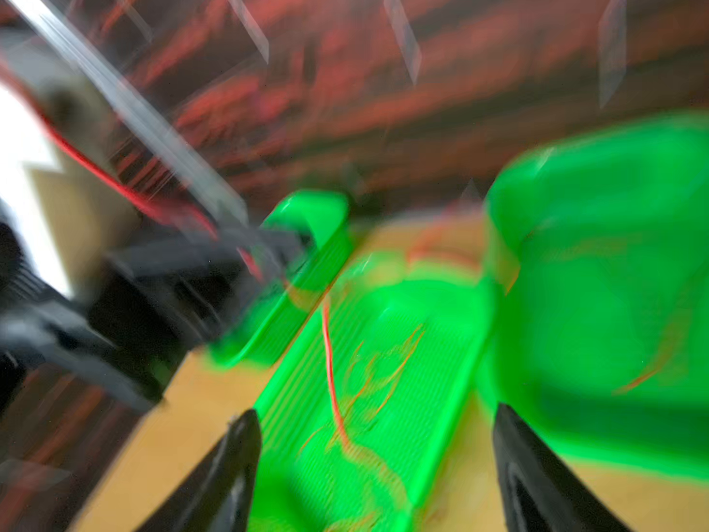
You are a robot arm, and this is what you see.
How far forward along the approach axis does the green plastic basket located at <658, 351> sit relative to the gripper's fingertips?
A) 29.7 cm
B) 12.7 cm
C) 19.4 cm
C) 19.4 cm

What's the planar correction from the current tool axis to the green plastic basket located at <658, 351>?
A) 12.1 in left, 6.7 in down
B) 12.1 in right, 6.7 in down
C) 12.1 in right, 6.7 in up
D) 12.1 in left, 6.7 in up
B) 12.1 in right, 6.7 in down

